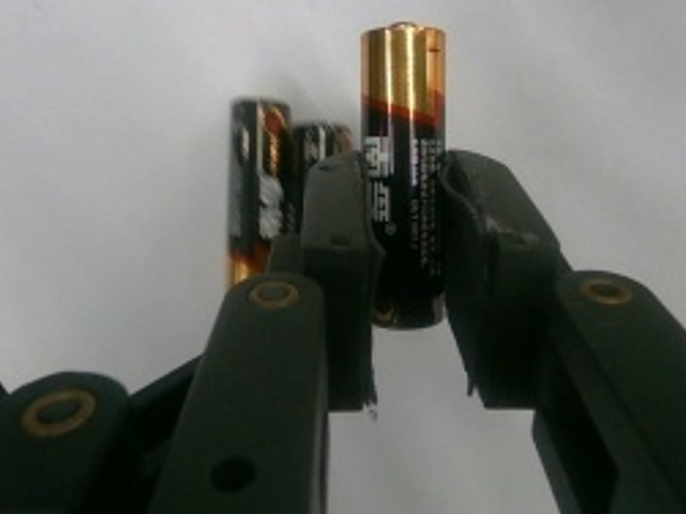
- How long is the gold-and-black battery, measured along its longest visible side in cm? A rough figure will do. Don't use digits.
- five centimetres
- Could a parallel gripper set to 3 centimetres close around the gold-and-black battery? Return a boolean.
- true
